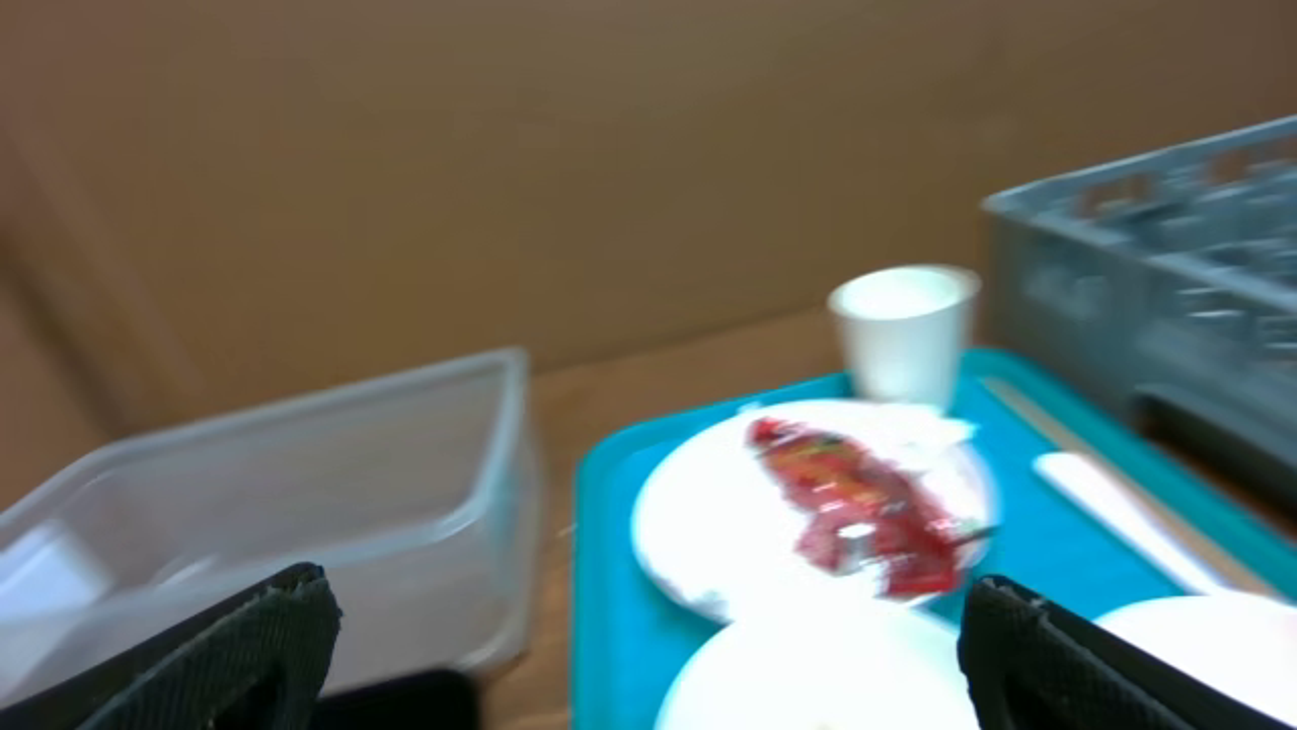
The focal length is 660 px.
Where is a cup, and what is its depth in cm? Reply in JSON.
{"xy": [902, 353], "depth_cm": 38.8}
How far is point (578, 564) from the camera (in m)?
0.361
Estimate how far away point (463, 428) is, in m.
0.454
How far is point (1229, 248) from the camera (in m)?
0.485
